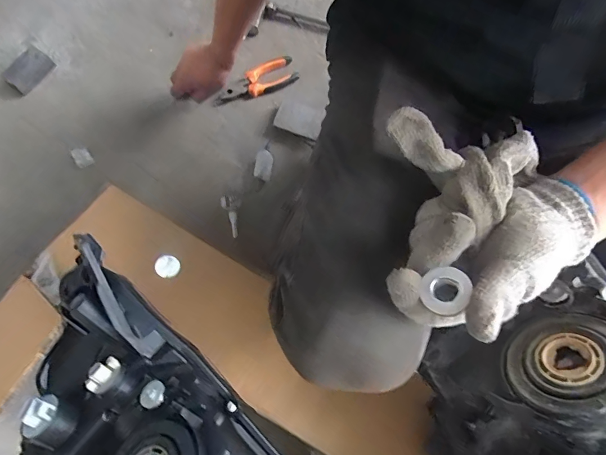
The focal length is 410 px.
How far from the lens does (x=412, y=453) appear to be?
1.497 feet

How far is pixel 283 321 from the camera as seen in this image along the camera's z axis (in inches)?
12.81

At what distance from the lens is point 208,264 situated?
23.40 inches

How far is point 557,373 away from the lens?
31.1 centimetres

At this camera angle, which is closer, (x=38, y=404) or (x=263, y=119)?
(x=38, y=404)

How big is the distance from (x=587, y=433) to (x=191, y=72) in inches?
26.84

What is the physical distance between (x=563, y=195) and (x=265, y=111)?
589 millimetres

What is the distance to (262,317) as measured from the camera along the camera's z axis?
55.8cm

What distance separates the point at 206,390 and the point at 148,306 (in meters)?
0.10

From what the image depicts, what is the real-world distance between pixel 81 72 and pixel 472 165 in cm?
82.6

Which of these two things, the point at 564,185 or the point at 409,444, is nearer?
the point at 564,185

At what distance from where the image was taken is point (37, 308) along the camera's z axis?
492 millimetres

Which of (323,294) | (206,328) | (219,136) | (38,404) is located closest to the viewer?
(323,294)

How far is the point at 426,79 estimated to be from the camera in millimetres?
382

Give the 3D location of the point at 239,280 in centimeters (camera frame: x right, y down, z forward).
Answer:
(-9.2, 7.8, 59.3)

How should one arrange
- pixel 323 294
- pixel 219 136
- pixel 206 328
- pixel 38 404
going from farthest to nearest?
pixel 219 136 > pixel 206 328 > pixel 38 404 > pixel 323 294

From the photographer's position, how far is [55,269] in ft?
1.51

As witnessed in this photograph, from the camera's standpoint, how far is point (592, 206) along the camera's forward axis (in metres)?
0.28

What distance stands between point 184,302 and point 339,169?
32.9 cm

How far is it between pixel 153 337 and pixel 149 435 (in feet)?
0.27

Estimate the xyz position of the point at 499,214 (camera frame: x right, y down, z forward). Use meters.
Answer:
(0.132, -0.009, 0.273)

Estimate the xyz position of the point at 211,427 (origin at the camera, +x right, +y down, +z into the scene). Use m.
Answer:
(-0.081, 0.176, 0.358)

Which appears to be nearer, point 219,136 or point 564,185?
point 564,185
